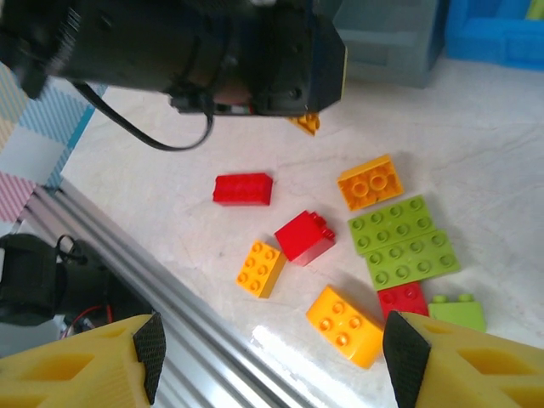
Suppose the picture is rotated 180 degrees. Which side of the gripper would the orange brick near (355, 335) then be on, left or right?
left
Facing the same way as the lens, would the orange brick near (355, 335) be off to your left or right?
right
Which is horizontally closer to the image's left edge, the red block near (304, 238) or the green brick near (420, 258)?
the red block
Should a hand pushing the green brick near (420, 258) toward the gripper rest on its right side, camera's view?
yes
